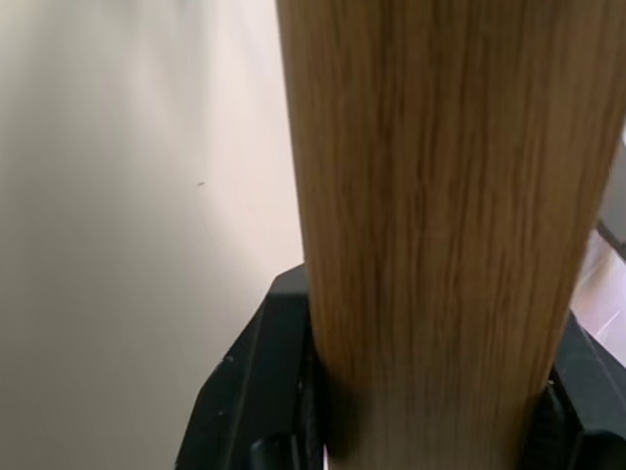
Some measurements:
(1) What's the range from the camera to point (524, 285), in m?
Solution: 0.053 m
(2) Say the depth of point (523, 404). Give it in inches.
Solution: 2.4 in
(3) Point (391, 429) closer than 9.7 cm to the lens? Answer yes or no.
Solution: yes
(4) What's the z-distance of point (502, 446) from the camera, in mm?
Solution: 65 mm
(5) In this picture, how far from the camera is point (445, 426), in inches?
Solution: 2.5 in
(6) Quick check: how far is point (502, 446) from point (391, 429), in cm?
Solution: 1.4 cm
